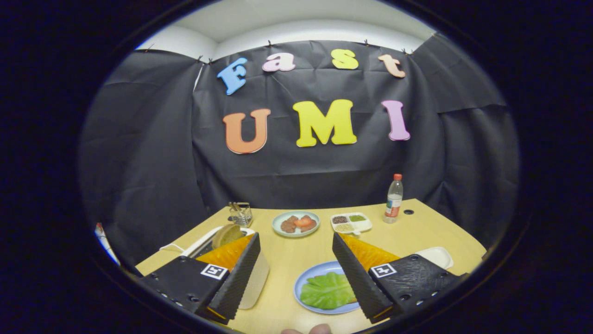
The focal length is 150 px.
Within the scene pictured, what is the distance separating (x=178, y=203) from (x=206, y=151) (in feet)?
1.48

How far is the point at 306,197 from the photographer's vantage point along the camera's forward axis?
2.981ft

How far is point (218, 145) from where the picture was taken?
2.877 feet

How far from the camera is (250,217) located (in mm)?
641

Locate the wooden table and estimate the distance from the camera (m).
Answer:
(287,260), 0.379 m

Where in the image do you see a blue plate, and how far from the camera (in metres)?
(303, 280), 0.255 metres

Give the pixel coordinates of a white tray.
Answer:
(437, 255)

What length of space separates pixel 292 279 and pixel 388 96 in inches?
46.70

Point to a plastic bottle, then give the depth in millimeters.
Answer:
(394, 199), 507 millimeters

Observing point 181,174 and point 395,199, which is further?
point 181,174

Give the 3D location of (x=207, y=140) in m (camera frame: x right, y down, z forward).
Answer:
(-0.630, -0.231, 0.851)

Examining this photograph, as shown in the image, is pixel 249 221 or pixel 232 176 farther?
pixel 232 176

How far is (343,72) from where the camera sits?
770 millimetres

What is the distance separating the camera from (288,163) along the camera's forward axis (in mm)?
893

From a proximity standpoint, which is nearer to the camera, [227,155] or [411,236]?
[411,236]

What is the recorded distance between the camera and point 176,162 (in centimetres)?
70.5

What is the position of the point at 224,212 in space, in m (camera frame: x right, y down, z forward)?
(-0.456, 0.289, 0.777)

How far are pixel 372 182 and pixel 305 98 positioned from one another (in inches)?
29.16

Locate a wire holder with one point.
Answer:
(240, 214)

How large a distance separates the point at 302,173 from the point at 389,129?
25.54 inches

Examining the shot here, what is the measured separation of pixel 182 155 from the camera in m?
0.75

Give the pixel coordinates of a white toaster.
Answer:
(200, 243)

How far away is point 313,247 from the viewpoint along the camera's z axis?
441 millimetres
